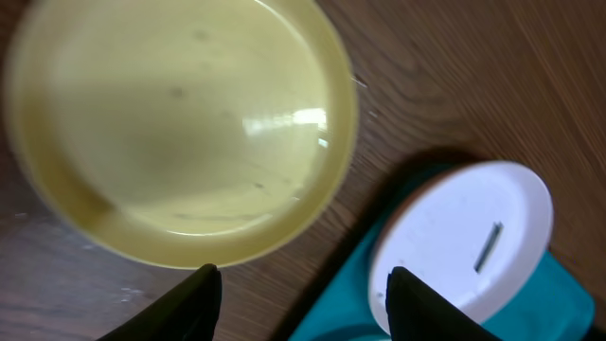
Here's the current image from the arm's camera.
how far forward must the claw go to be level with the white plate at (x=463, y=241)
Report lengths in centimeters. About 16.4 centimeters
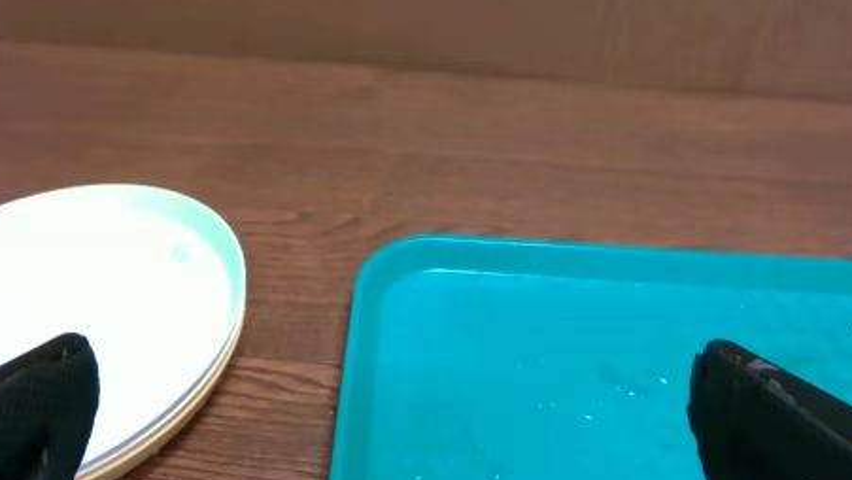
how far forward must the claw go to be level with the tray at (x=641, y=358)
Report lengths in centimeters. About 16.1 centimeters
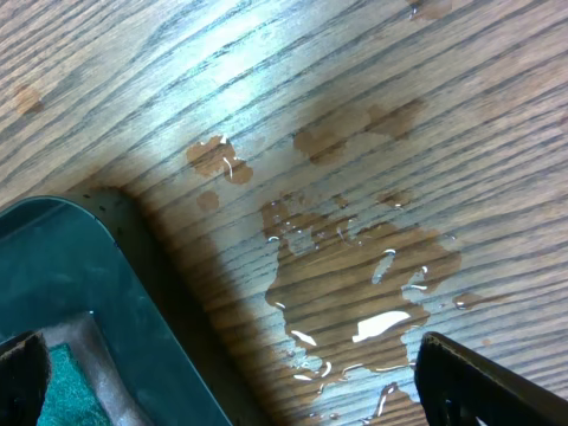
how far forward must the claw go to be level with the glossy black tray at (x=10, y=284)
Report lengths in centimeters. About 8.6 centimeters
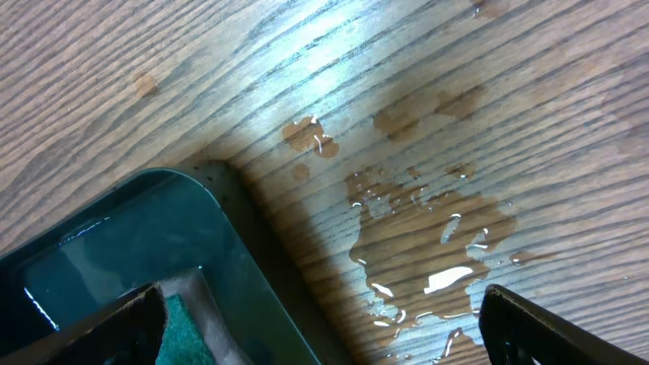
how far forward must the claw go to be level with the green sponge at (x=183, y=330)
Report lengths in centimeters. About 5.1 centimeters
